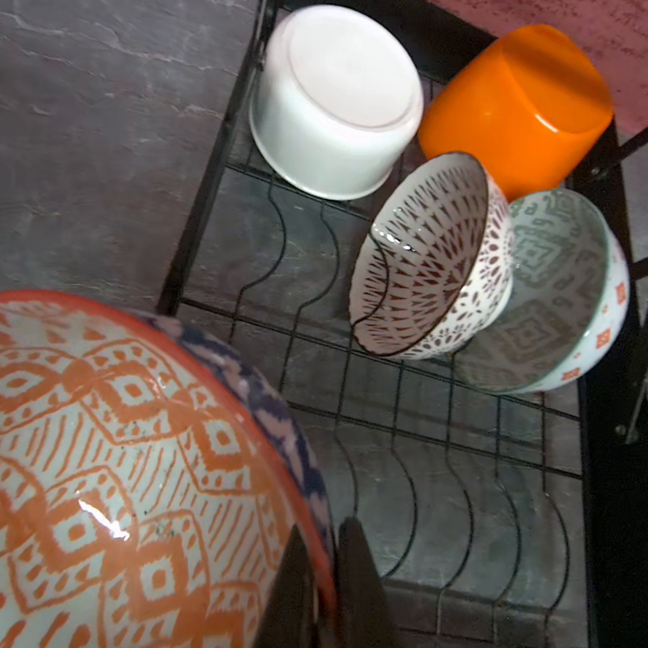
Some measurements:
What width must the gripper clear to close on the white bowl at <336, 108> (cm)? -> About 9.6 centimeters across.
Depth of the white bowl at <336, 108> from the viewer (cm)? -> Its depth is about 24.2 centimeters.
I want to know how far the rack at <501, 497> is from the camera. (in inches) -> 11.2 inches from the camera.
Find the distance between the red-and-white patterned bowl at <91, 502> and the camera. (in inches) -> Around 5.4 inches.
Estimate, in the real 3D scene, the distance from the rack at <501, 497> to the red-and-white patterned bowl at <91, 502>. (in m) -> Around 0.250 meters, point to point.
